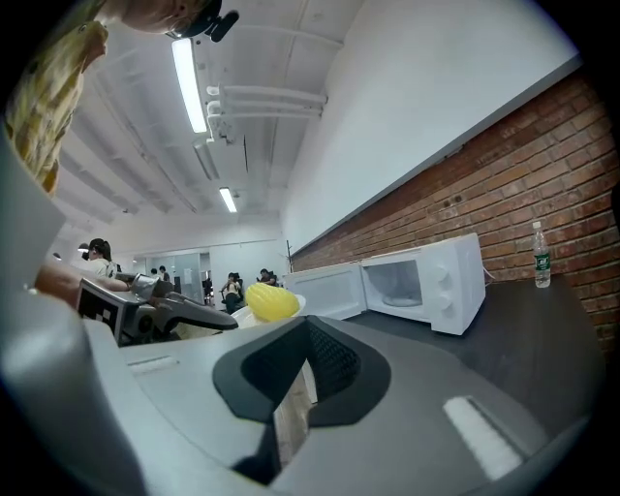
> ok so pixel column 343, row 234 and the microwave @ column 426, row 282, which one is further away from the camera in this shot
pixel column 343, row 234
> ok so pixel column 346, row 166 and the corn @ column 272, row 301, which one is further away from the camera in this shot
pixel column 346, row 166
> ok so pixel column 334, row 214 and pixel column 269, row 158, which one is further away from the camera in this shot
pixel column 269, row 158
